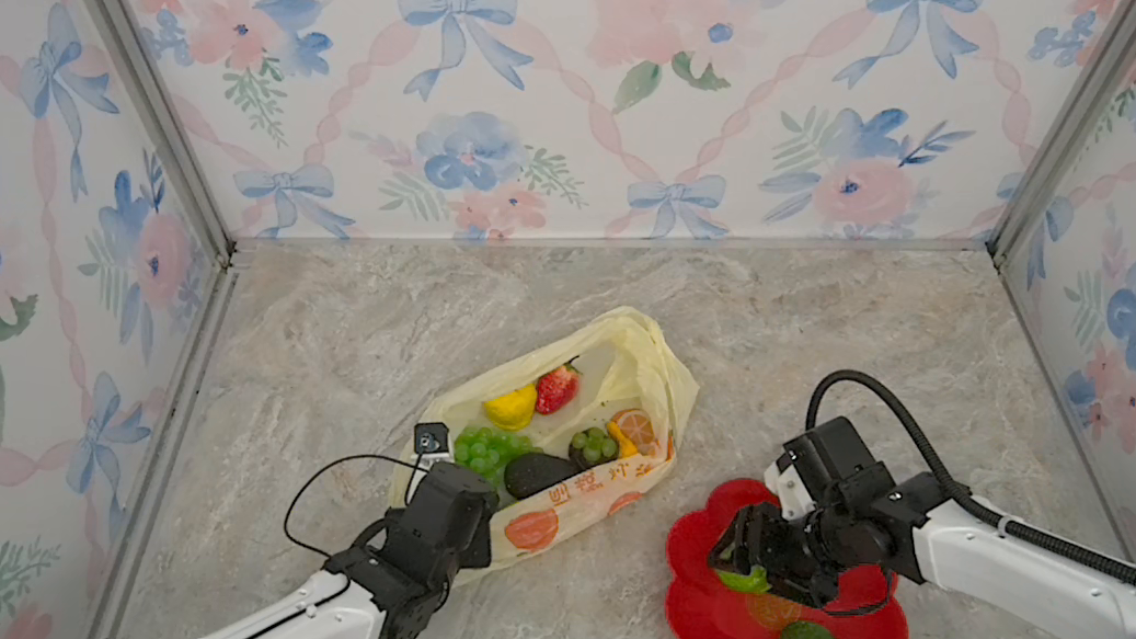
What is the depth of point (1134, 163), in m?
0.991
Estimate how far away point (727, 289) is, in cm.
117.8
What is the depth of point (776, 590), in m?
0.842
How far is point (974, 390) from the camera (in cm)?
105.8
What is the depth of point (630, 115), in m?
1.099
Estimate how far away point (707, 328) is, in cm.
113.7
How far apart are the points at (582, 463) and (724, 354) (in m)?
0.274
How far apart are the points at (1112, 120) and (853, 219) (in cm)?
34.2
